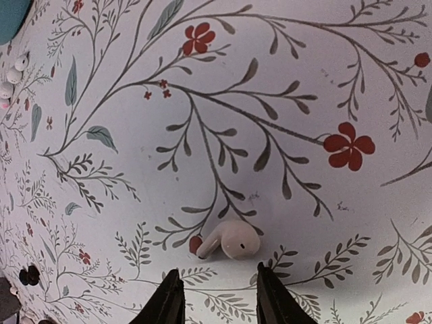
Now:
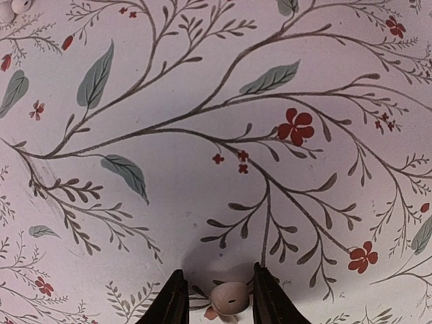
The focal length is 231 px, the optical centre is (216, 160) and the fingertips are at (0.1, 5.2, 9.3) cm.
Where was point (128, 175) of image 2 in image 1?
[102, 137]
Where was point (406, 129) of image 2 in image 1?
out of view
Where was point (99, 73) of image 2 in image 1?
[72, 79]
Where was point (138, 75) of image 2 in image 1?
[90, 68]
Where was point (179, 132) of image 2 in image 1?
[120, 90]
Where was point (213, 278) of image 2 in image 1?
[180, 205]
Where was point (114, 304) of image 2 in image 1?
[125, 254]
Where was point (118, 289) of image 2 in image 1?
[123, 238]
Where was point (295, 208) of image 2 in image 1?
[225, 109]
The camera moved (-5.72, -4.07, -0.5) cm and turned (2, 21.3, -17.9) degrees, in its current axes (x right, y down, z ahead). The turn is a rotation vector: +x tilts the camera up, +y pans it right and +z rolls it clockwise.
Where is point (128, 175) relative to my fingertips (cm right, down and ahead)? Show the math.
In image 1: (102, 137)
Lens distortion: too large to triangulate
Estimated depth ≈ 9.2 cm
Right of the camera ≈ -3.7 cm
Down from the camera ≈ 0.6 cm
From the fingertips = (right, down, depth) - fingertips = (-3.7, 0.6, 9.2) - (0.1, 5.2, 9.3) = (-3.8, -4.6, -0.1) cm
Is that point where the fingertips would close? no
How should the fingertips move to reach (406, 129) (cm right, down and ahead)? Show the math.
In image 1: out of view, so can't triangulate
Estimated depth ≈ 8.9 cm
Right of the camera ≈ 9.7 cm
Down from the camera ≈ -1.6 cm
From the fingertips = (right, down, depth) - fingertips = (9.7, -1.6, 8.9) - (0.1, 5.2, 9.3) = (9.6, -6.8, -0.4) cm
Is that point where the fingertips would close? no
